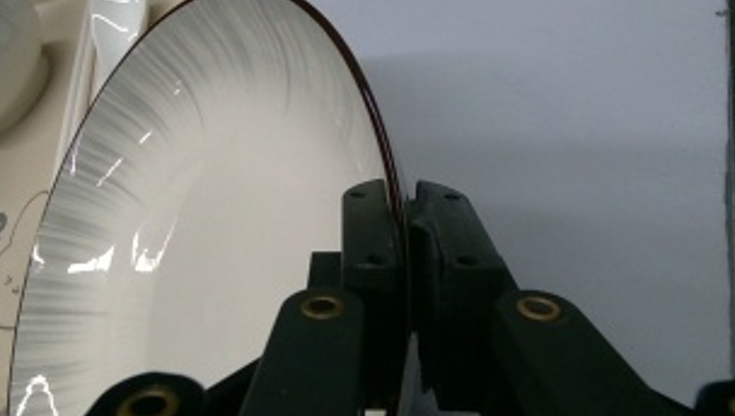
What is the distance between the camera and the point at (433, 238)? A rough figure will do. 88 mm.
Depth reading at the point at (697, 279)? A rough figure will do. 127 mm.
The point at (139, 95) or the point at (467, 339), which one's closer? The point at (467, 339).
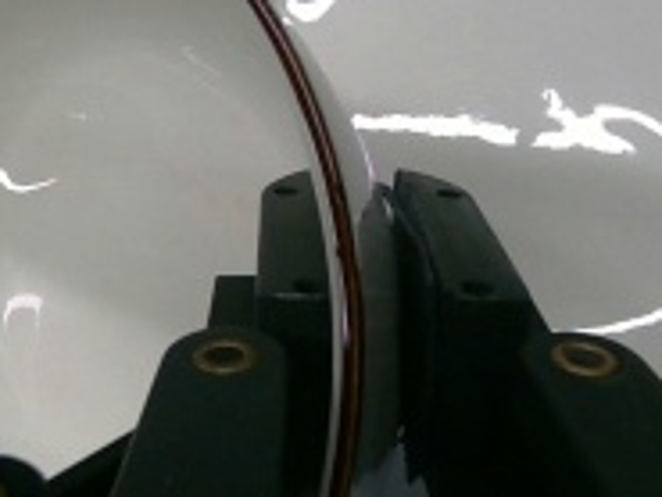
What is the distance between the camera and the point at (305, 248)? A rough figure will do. 87 mm.
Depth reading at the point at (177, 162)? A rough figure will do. 166 mm.
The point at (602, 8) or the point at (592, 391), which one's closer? The point at (592, 391).
